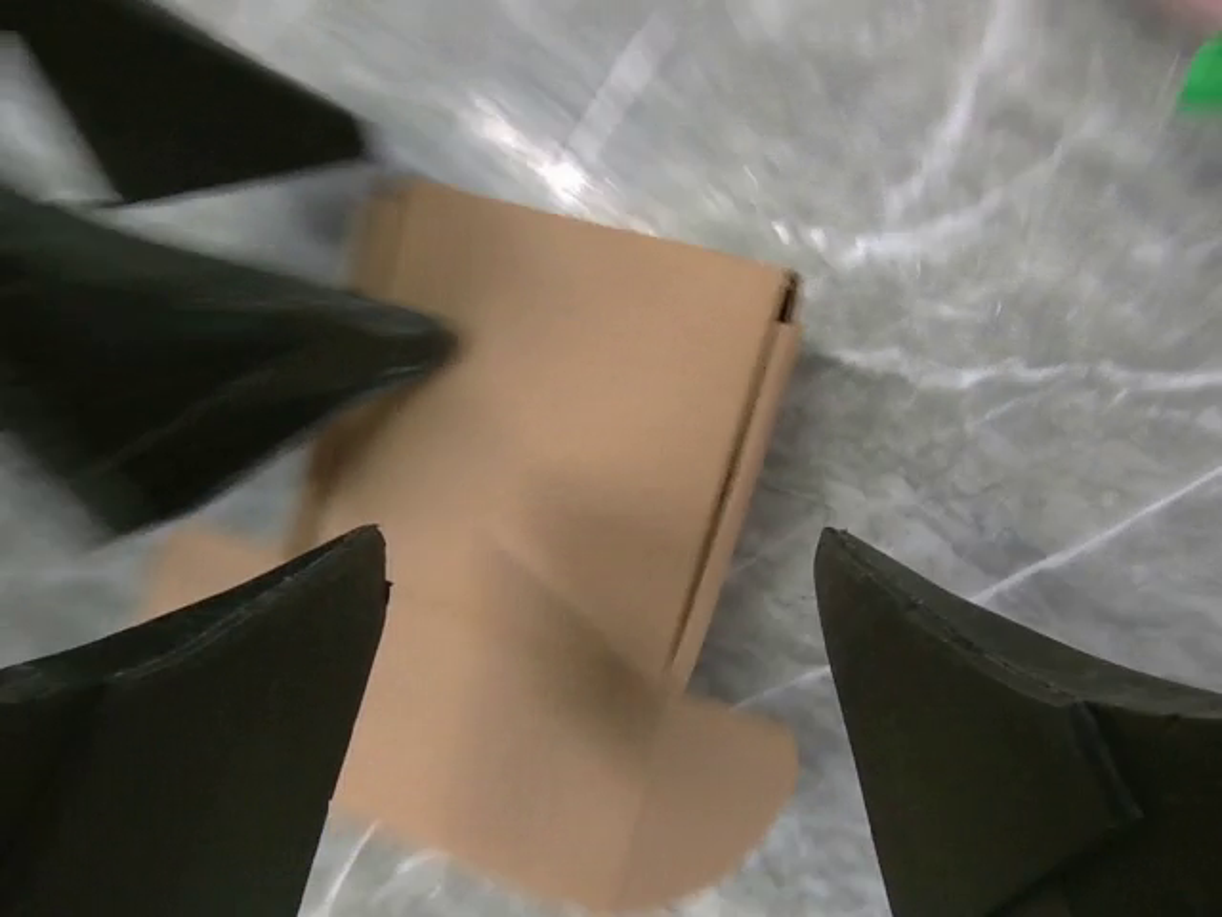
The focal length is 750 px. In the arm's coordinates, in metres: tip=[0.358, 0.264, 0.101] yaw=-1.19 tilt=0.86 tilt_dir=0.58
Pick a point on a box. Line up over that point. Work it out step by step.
Box: pixel (558, 488)
Spot straight below the gripper: (635, 525)
Error right in the image ≈ -0.019 m
Error up in the image ≈ 0.009 m
Image right, in the arm's axes = (cos(yaw), sin(yaw)) = (cos(-1.19), sin(-1.19)) = (0.372, -0.928)
Image up, in the arm's axes = (-sin(yaw), cos(yaw)) = (0.928, 0.372)
Move = error right · image right + error up · image up = -0.019 · (0.372, -0.928) + 0.009 · (0.928, 0.372) = (0.001, 0.021) m
New position = tip + move = (0.358, 0.264) + (0.001, 0.021) = (0.359, 0.285) m
Distance to move = √(0.001² + 0.021²) = 0.021 m
Already lined up (within 0.02 m)? 0.021 ≥ 0.02, so no
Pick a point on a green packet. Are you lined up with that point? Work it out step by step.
Green packet: pixel (1194, 100)
Spot straight below the gripper: (635, 525)
Error right in the image ≈ 0.127 m
Error up in the image ≈ 0.100 m
Image right, in the arm's axes = (cos(yaw), sin(yaw)) = (cos(-1.19), sin(-1.19)) = (0.372, -0.928)
Image up, in the arm's axes = (-sin(yaw), cos(yaw)) = (0.928, 0.372)
Move = error right · image right + error up · image up = 0.127 · (0.372, -0.928) + 0.100 · (0.928, 0.372) = (0.140, -0.081) m
New position = tip + move = (0.358, 0.264) + (0.140, -0.081) = (0.498, 0.183) m
Distance to move = √(0.140² + (-0.081)²) = 0.162 m
Lined up (within 0.02 m)? 0.162 ≥ 0.02, so no
